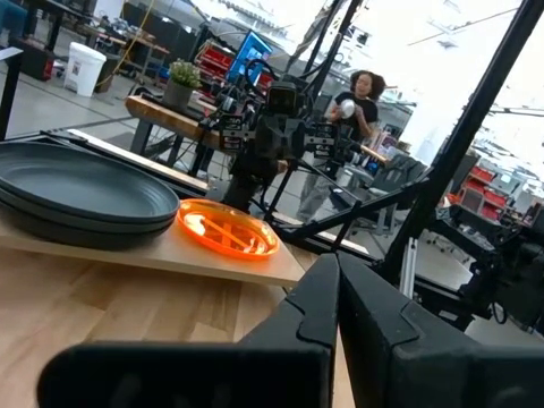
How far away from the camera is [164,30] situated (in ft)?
16.04

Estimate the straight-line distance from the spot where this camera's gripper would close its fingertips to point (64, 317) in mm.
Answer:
324

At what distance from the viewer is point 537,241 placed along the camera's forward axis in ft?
2.41

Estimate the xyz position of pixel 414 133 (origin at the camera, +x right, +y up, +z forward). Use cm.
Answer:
(192.3, 95.7, 479.2)

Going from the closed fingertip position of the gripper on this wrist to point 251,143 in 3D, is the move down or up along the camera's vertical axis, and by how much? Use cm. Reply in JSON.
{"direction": "up", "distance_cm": 12.0}

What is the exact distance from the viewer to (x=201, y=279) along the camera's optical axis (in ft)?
1.60

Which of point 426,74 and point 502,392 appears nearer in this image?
point 502,392

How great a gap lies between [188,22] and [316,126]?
490.1 centimetres

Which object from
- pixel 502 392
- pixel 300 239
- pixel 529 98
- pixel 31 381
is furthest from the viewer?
pixel 529 98

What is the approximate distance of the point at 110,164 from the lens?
0.51 m

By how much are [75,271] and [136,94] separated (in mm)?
1601

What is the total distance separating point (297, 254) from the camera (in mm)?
720

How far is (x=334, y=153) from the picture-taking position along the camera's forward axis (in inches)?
24.25

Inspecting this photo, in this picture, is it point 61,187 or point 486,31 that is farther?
point 486,31

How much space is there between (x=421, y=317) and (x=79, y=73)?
565.6cm

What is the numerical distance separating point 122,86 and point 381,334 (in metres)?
5.97

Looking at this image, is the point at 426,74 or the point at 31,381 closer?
the point at 31,381

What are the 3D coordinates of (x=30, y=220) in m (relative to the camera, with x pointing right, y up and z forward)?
(-0.221, -0.015, 0.357)

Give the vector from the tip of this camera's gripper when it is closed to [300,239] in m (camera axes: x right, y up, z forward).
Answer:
(0.041, -0.054, 0.652)

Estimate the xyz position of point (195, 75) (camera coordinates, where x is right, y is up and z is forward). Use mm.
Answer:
(-400, 683, 1995)

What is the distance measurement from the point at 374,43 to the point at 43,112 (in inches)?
155.25

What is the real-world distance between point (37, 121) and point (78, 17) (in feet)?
7.07

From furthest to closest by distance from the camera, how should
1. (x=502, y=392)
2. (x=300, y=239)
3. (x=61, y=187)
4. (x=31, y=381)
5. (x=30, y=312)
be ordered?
(x=300, y=239)
(x=61, y=187)
(x=30, y=312)
(x=31, y=381)
(x=502, y=392)

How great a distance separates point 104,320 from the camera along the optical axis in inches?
14.23

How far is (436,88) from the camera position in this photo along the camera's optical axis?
4.66m

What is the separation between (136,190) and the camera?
0.49 m

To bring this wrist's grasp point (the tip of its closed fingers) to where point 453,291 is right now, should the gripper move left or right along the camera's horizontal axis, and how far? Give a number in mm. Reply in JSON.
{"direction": "right", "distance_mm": 417}
